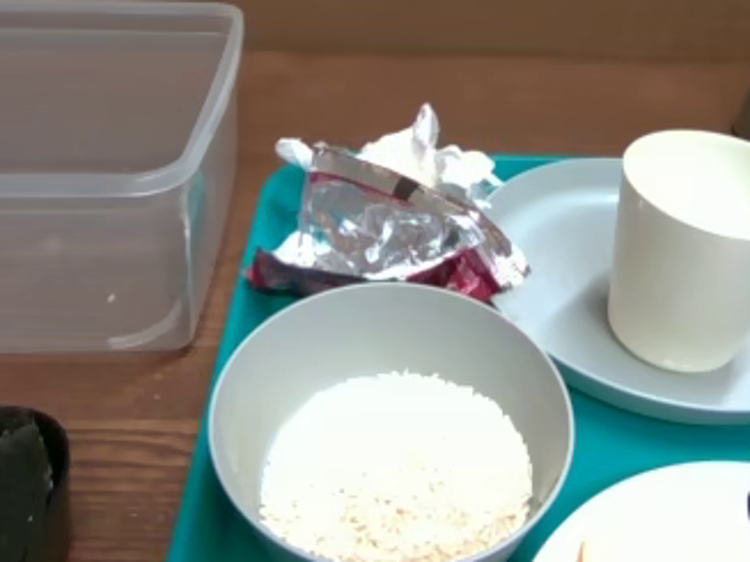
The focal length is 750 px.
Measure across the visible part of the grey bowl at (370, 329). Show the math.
True span ~ 11.9 cm
Edge pixels: (209, 440), (572, 440)
Apparent span = 572 - 209 = 363 px
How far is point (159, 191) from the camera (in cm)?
26.7
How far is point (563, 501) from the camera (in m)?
0.273
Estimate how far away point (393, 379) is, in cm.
30.2
